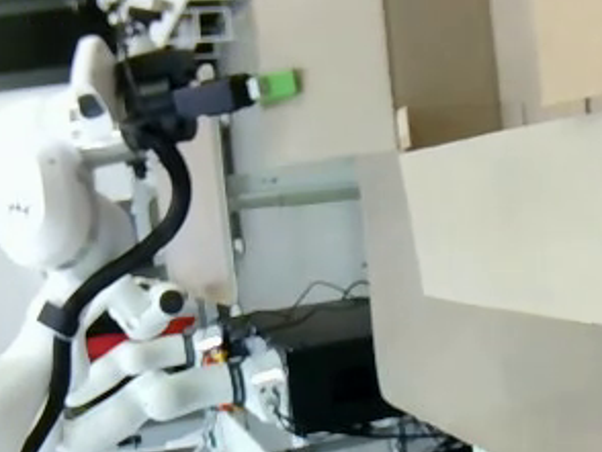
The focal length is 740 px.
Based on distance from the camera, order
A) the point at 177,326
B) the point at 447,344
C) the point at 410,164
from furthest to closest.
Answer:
the point at 177,326 > the point at 447,344 > the point at 410,164

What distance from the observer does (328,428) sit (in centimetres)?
190.3

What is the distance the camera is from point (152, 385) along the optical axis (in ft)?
6.141

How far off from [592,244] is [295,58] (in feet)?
1.110

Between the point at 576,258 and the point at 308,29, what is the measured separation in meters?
0.331

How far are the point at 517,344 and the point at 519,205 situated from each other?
0.240 metres

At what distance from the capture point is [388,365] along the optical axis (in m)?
0.940

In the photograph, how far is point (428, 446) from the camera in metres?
2.334

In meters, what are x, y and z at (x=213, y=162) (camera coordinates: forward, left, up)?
(1.953, 0.230, 0.169)

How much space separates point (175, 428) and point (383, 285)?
1495 mm

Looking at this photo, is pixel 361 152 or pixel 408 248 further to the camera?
pixel 408 248

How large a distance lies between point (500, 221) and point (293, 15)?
0.911 feet

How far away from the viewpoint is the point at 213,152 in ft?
6.399

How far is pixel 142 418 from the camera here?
1.852 meters

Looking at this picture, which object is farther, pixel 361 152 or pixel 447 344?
pixel 447 344

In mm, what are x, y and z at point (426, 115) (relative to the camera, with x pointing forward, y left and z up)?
(613, -103, 94)

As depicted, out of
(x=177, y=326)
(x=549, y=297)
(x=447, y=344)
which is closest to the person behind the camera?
(x=549, y=297)

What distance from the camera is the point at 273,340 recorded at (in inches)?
78.05

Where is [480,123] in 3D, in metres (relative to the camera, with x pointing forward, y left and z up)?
(0.630, -0.153, 0.091)

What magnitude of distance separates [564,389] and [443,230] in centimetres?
17.9

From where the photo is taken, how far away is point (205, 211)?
204.2 centimetres

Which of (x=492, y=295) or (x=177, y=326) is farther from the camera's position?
(x=177, y=326)

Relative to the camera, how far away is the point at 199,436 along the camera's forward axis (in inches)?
95.57
